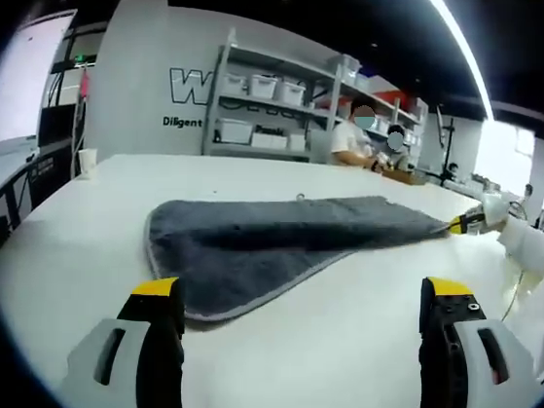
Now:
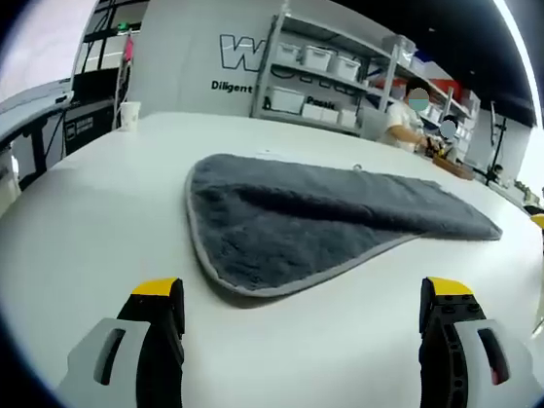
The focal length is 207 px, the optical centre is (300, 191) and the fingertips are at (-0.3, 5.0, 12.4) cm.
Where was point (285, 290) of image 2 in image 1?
[233, 314]
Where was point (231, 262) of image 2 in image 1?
[187, 296]
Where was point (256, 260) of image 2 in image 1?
[208, 292]
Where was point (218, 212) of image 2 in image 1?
[172, 257]
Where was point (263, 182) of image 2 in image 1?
[211, 224]
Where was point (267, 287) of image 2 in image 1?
[218, 313]
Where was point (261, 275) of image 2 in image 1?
[213, 303]
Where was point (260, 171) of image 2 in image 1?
[208, 214]
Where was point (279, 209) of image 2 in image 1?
[226, 247]
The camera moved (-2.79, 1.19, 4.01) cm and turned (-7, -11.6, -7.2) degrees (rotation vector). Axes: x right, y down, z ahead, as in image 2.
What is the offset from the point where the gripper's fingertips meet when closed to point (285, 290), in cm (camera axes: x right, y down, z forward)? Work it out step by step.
Same point in image 1: (233, 314)
Lens distortion: too large to triangulate
Estimated depth ≈ 13.9 cm
Right of the camera ≈ -1.1 cm
Down from the camera ≈ 7.3 cm
From the fingertips = (right, down, depth) - fingertips = (-1.1, 7.3, 13.9) - (-0.3, 5.0, 12.4) = (-0.8, 2.3, 1.5) cm
Between the fingers? no
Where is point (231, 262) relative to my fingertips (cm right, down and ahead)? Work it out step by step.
Same point in image 1: (187, 296)
Lens distortion: too large to triangulate
Estimated depth ≈ 14.6 cm
Right of the camera ≈ -5.3 cm
Down from the camera ≈ 5.5 cm
From the fingertips = (right, down, depth) - fingertips = (-5.3, 5.5, 14.6) - (-0.3, 5.0, 12.4) = (-5.0, 0.5, 2.2) cm
Between the fingers? no
